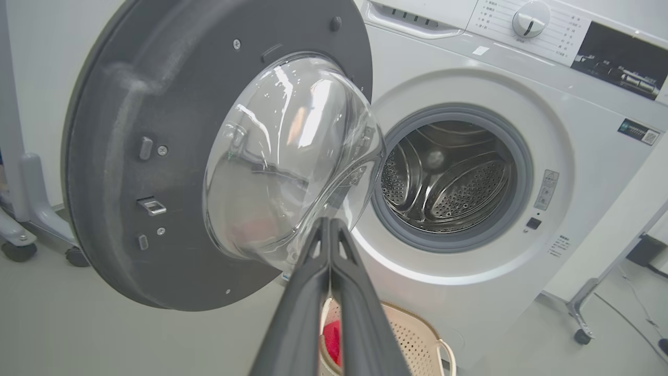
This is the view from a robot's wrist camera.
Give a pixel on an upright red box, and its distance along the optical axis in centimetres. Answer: Not in this picture
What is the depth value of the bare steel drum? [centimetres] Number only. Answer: 86.1
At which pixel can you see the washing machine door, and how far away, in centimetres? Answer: x=130, y=157, 16.4 cm
